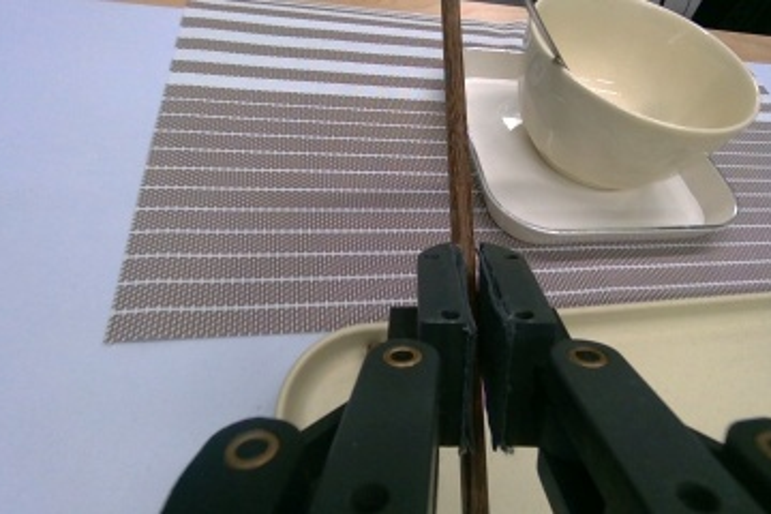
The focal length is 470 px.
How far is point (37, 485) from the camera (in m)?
0.138
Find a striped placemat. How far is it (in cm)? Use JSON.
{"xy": [292, 208], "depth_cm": 21.7}
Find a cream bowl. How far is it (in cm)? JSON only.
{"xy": [628, 112], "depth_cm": 19.5}
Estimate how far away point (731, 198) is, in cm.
25.5
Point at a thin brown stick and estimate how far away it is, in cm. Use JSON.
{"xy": [474, 489], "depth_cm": 8.8}
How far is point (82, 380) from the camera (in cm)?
15.7
